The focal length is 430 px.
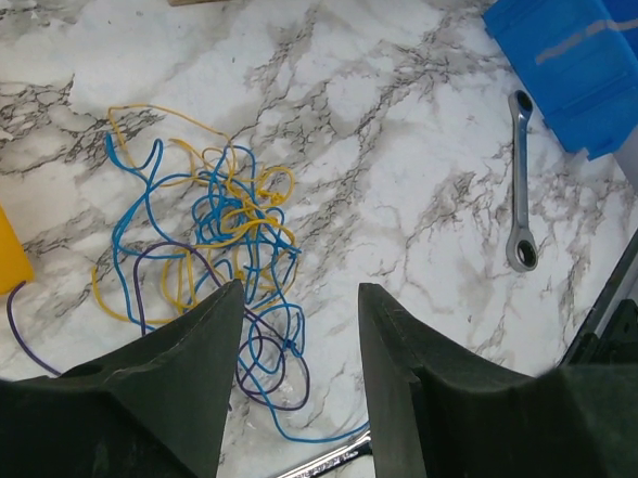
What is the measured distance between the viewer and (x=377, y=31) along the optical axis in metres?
0.424

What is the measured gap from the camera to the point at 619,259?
53.5 cm

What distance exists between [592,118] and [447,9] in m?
0.216

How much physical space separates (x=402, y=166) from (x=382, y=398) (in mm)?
314

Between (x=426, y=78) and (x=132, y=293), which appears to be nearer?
(x=132, y=293)

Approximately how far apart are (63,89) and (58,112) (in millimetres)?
17

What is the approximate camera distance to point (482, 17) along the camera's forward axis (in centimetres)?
53.0

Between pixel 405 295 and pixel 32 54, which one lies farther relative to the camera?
pixel 405 295

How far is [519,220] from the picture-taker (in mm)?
444

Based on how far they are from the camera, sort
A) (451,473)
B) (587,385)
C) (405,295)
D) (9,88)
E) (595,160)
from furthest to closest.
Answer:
1. (595,160)
2. (405,295)
3. (9,88)
4. (451,473)
5. (587,385)

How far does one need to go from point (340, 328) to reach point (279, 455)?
0.094 m

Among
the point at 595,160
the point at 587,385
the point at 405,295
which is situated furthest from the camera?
the point at 595,160

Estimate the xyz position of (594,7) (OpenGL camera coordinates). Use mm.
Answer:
(288, 243, -440)

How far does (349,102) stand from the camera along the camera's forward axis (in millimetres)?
381

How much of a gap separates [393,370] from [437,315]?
292mm

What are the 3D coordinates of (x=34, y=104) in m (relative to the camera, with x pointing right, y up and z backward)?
(-0.171, 0.081, -0.255)

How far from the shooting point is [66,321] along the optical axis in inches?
9.18

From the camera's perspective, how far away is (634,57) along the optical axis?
441 mm

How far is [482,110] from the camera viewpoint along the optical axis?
1.562 feet

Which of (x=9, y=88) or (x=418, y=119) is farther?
(x=418, y=119)

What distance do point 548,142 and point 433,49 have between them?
7.69 inches

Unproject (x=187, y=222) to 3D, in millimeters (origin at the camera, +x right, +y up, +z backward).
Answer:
(-87, 11, -280)

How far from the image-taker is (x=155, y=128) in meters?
0.287
